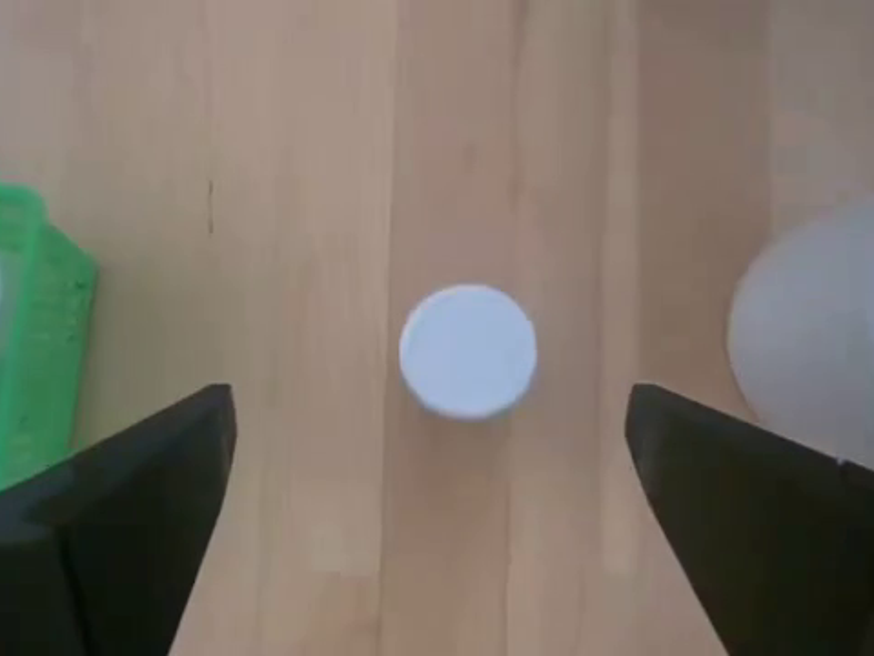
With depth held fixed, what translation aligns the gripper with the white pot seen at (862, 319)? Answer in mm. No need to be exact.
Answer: 117 millimetres to the right, 4 millimetres up
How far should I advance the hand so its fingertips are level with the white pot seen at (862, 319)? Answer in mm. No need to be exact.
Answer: 47 millimetres
